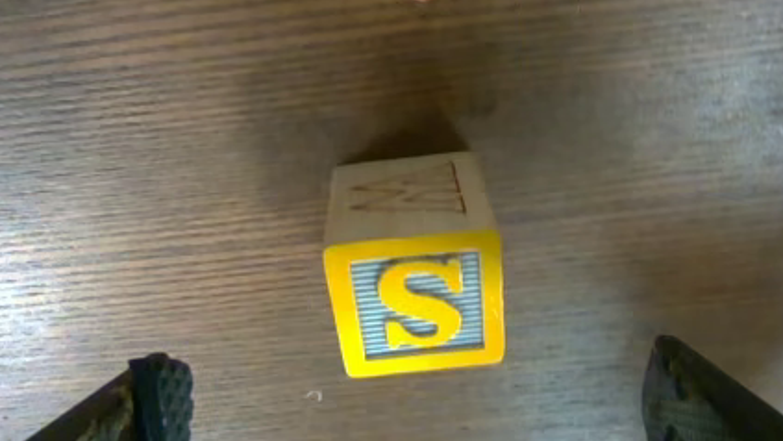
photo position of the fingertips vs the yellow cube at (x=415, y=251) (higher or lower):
lower
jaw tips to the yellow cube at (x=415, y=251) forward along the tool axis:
0.6 inches
